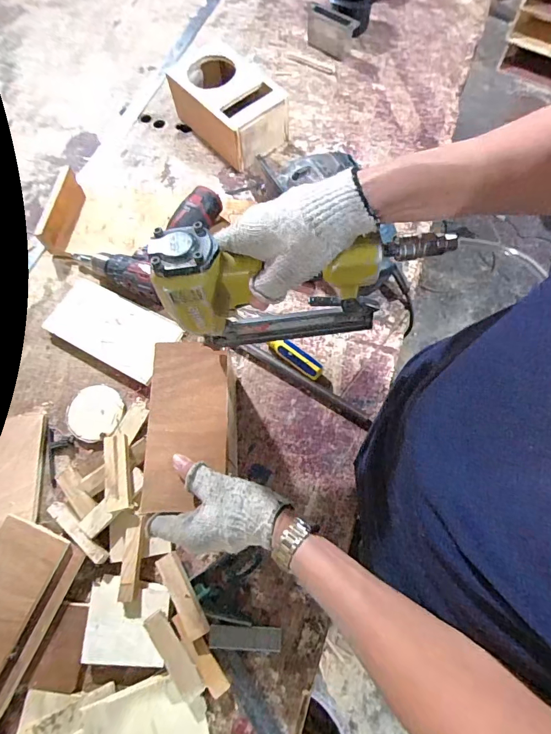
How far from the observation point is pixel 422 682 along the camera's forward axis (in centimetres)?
30.1

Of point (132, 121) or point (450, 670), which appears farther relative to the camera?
point (132, 121)

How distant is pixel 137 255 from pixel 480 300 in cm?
127.2

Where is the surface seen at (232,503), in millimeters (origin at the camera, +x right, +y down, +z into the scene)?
(-44, 137, 415)

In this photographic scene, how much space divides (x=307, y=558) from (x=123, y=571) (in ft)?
0.83

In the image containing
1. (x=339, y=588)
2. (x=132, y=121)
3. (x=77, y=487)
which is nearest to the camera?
(x=339, y=588)

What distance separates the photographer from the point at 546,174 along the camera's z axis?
318 millimetres

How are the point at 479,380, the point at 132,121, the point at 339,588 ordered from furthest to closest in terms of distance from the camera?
the point at 132,121, the point at 339,588, the point at 479,380

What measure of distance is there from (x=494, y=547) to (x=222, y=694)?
38.3 centimetres

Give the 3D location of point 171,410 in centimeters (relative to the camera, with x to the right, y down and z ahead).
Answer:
(-12.2, 5.1, 48.0)

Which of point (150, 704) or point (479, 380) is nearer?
point (479, 380)

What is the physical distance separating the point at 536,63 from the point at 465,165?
1951mm

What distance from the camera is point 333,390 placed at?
611 millimetres

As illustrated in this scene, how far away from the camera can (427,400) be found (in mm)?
342

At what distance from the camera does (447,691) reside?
0.29 metres

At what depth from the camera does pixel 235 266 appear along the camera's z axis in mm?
374

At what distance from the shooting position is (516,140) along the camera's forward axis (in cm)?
31.0

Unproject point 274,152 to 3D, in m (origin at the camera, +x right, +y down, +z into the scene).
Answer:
(-0.003, -0.399, 0.764)

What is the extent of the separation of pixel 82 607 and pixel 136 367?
0.32 metres

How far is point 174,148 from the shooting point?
783 millimetres

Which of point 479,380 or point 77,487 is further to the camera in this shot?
point 77,487

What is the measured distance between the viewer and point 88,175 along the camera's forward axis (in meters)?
0.75

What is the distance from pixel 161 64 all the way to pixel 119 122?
164mm
